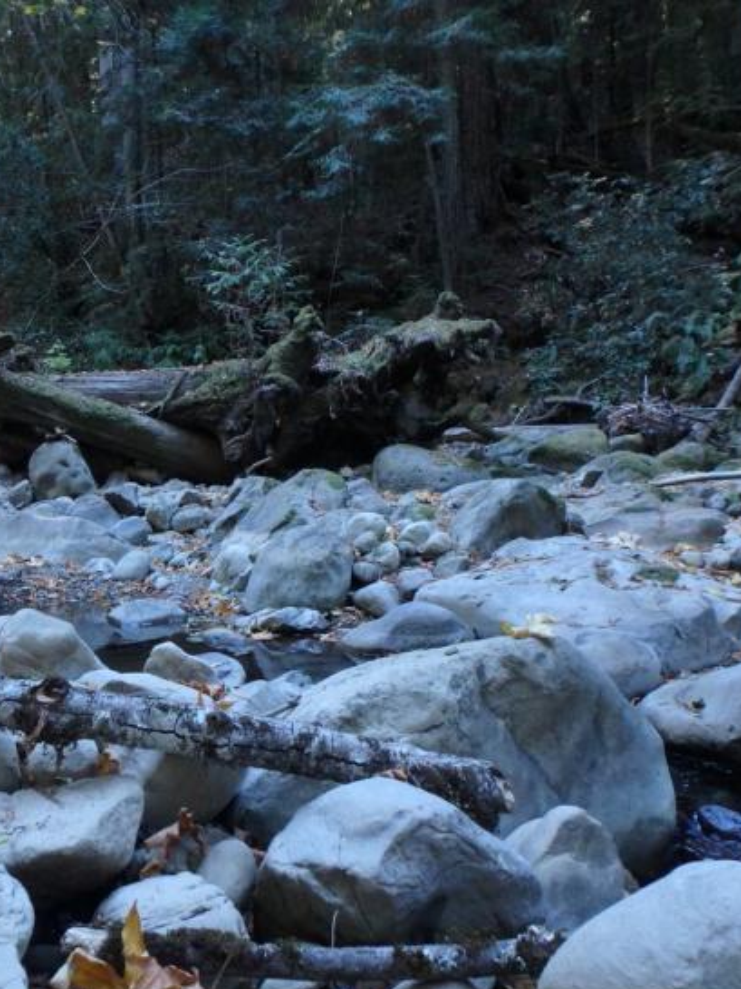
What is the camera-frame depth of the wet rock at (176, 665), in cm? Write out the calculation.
Opposite edges: (148, 654), (218, 681)
Physical span parallel to the image plane ≈ 30.5 cm
Apparent span = √((218 − 148)² + (681 − 654)²) = 75 px
Focal length ≈ 1040 px
Depth = focal length × physical span / apparent span = 1040 × 30.5 / 75 = 422.9 cm
